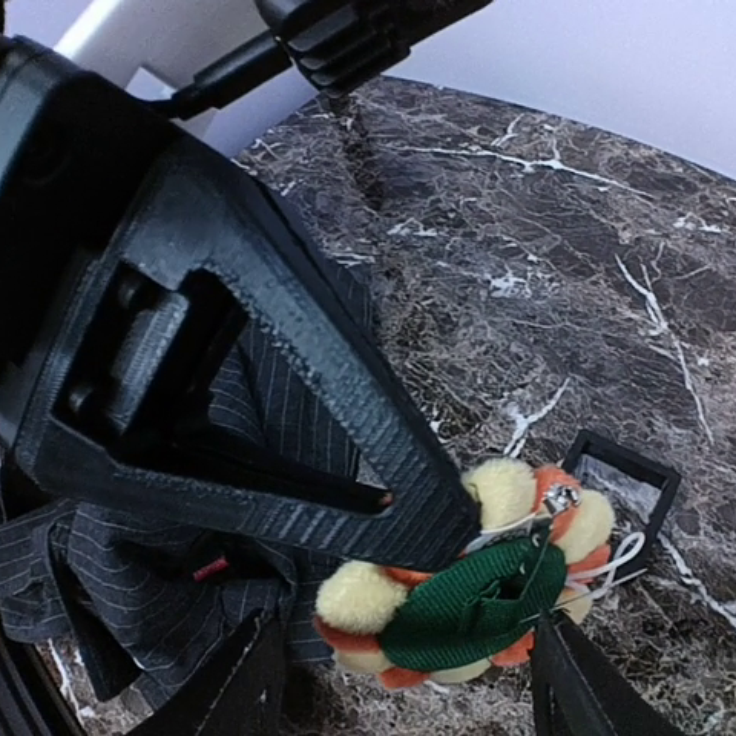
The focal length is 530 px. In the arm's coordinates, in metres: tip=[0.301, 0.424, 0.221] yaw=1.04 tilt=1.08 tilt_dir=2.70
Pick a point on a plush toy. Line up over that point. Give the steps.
Plush toy: pixel (407, 627)
Going straight down, the gripper lands at: (410, 635)
Offset right in the image: about -0.001 m
Offset up in the image: about 0.001 m
Image right, in the arm's axes = (cos(yaw), sin(yaw)) = (cos(1.04), sin(1.04)) = (0.506, 0.862)
Image up, in the arm's axes = (-sin(yaw), cos(yaw)) = (-0.862, 0.506)
Move = offset right * image right + offset up * image up = -0.001 * (0.506, 0.862) + 0.001 * (-0.862, 0.506) = (-0.001, 0.000) m
New position = tip + move = (0.301, 0.424) + (-0.001, 0.000) = (0.300, 0.424) m
Distance to move = sqrt((-0.001)^2 + 0.000^2) = 0.001 m
Lined up already (within 0.02 m)? 0.001 < 0.02, so yes
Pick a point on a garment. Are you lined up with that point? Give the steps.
Garment: pixel (103, 575)
Going straight down, the gripper lands at: (410, 635)
Offset right in the image: about -0.157 m
Offset up in the image: about 0.028 m
Image right, in the arm's axes = (cos(yaw), sin(yaw)) = (cos(1.04), sin(1.04)) = (0.506, 0.862)
Image up, in the arm's axes = (-sin(yaw), cos(yaw)) = (-0.862, 0.506)
Move = offset right * image right + offset up * image up = -0.157 * (0.506, 0.862) + 0.028 * (-0.862, 0.506) = (-0.104, -0.121) m
New position = tip + move = (0.301, 0.424) + (-0.104, -0.121) = (0.197, 0.303) m
Distance to move = sqrt((-0.104)^2 + (-0.121)^2) = 0.160 m
Lined up (within 0.02 m)? 0.160 >= 0.02, so no
